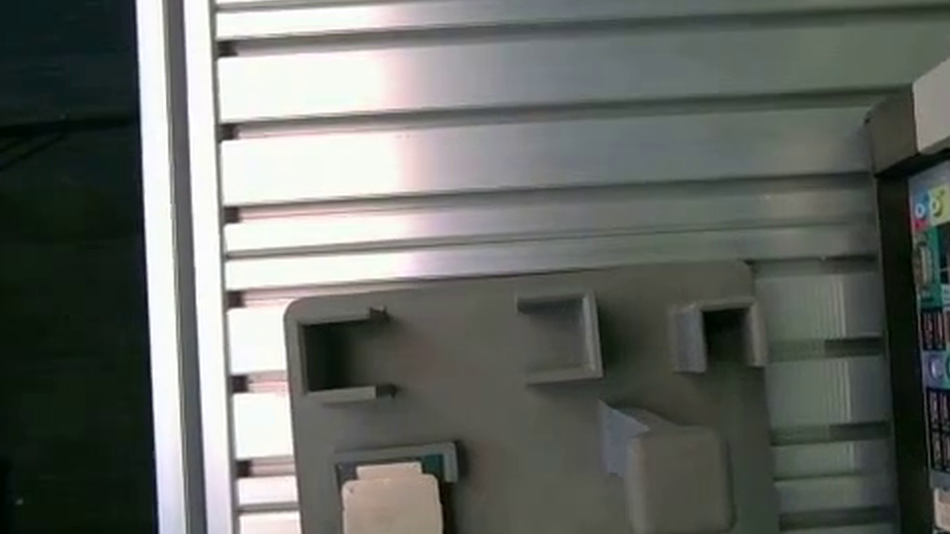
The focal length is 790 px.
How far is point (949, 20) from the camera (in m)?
0.371
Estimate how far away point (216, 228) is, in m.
0.369
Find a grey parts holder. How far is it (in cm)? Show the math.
Position in the image: (539, 521)
Opposite edges: (301, 503), (770, 464)
Apparent size = sqrt((770 - 301)^2 + (503 - 464)^2) = 471 px
True size ≈ 21.7 cm
Depth = focal length * true size / apparent size = 790 * 21.7 / 471 = 36.4 cm
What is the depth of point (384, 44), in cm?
37.2
